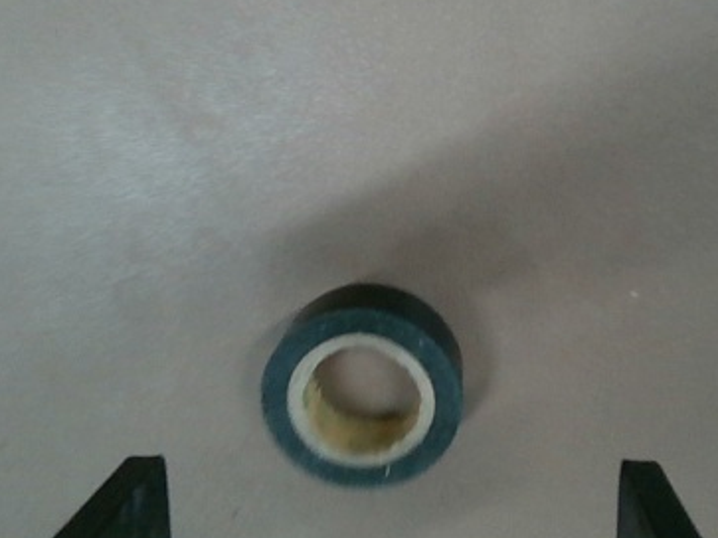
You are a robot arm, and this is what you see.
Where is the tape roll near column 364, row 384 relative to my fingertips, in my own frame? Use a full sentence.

My fingers reach the tape roll near column 364, row 384 once I move 1.1 cm left, 1.2 cm up and 4.9 cm forward.

